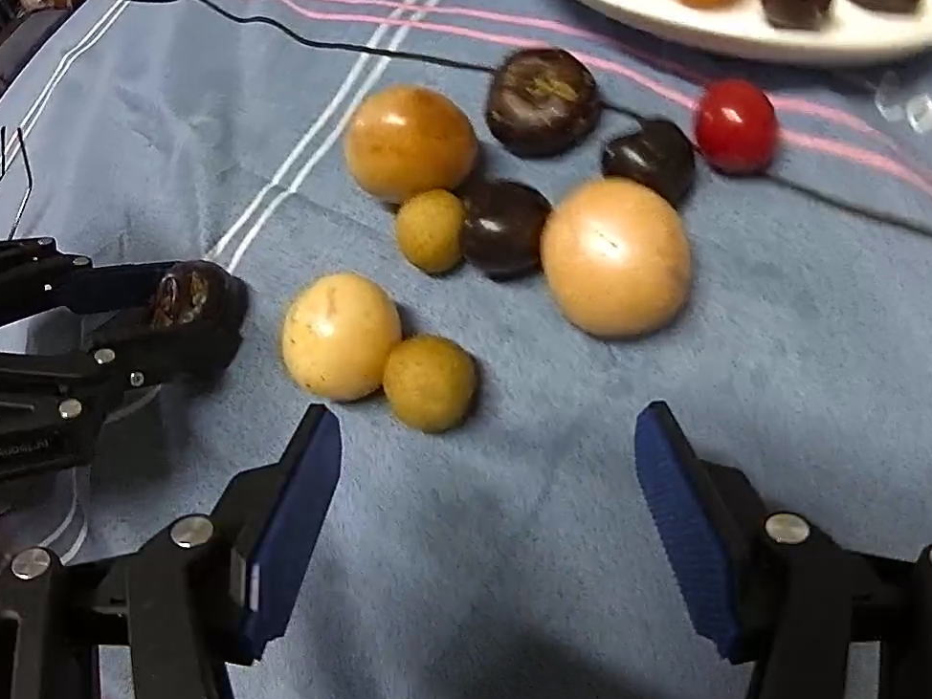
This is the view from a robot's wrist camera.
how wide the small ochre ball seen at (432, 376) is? Around 2.6 cm
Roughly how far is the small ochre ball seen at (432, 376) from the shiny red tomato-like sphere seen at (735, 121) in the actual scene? Around 12.4 cm
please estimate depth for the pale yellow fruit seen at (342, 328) Around 16.4 cm
